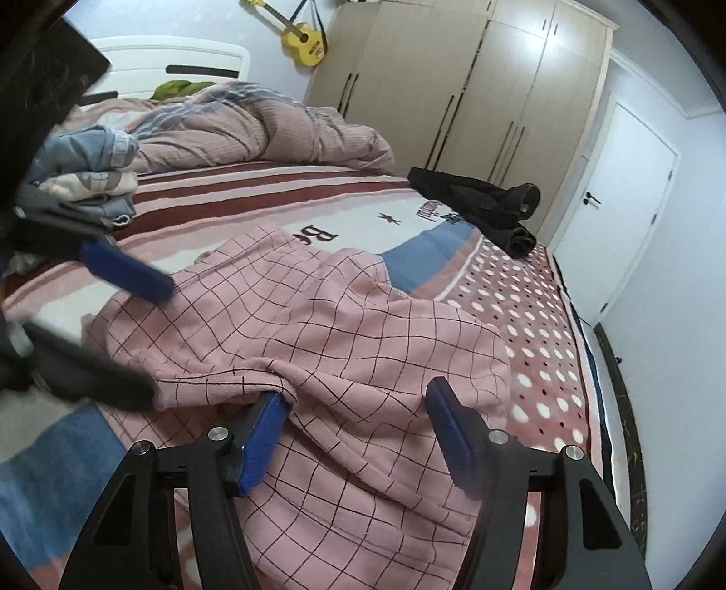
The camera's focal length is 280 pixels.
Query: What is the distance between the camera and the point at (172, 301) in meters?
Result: 0.135 m
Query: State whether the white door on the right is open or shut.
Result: The white door is shut.
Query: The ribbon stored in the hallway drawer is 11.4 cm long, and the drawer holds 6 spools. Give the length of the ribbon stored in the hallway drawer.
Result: The ribbon is 11.4 cm long.
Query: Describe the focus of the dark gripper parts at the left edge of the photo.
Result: Blurry, out of focus
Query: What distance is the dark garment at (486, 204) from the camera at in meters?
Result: 0.728 m
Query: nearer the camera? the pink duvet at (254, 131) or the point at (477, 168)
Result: the pink duvet at (254, 131)
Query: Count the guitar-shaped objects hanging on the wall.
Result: Just one
